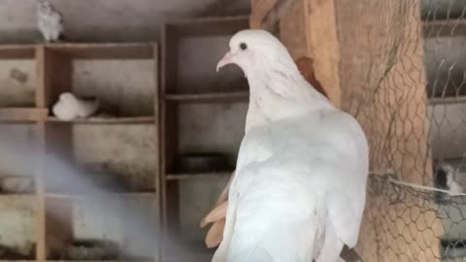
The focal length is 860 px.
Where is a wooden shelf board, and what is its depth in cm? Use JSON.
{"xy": [106, 50], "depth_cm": 423.8}
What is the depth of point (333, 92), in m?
2.612
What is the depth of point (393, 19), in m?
2.432
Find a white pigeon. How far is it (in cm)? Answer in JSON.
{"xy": [74, 107], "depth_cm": 406.9}
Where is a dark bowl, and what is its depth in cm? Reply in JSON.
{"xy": [202, 162], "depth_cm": 415.7}
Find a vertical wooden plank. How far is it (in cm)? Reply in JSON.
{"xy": [168, 134], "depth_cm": 418.2}
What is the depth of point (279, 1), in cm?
294.8
